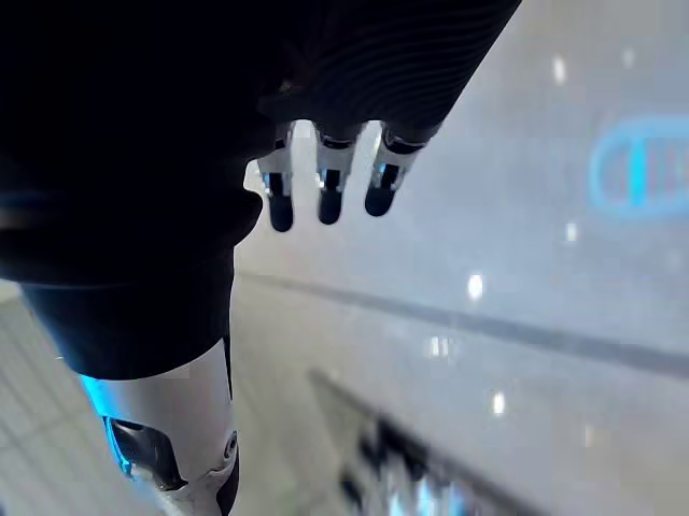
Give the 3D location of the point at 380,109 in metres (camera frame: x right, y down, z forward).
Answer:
(0.011, -0.038, 0.076)

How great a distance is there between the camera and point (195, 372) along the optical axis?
0.077m

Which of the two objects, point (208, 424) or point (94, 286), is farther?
point (208, 424)

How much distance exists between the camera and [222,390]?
0.086 m

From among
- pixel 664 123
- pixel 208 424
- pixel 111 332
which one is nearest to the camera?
pixel 111 332

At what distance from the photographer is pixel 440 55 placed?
66 millimetres

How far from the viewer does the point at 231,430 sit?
96 millimetres

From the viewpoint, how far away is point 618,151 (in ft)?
0.482

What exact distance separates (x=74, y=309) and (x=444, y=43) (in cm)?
8.7

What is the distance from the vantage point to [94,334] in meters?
0.063

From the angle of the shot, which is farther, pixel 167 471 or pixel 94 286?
pixel 167 471

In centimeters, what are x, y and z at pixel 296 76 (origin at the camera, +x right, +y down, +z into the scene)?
(-0.7, -3.5, 5.8)

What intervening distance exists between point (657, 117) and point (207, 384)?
7.74 inches

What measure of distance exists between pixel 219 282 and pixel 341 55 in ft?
0.170

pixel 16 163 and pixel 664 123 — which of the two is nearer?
pixel 16 163

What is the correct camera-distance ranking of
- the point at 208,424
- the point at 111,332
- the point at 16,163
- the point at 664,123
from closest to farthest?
the point at 16,163
the point at 111,332
the point at 208,424
the point at 664,123

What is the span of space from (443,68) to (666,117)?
12.7 cm

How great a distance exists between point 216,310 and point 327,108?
5.2 centimetres

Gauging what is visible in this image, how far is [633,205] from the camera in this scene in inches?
5.98

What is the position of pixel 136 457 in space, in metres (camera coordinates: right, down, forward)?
(-0.051, 0.048, 0.083)

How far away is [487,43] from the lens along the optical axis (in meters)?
0.065

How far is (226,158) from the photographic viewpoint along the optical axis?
54mm

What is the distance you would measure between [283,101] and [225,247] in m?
0.033
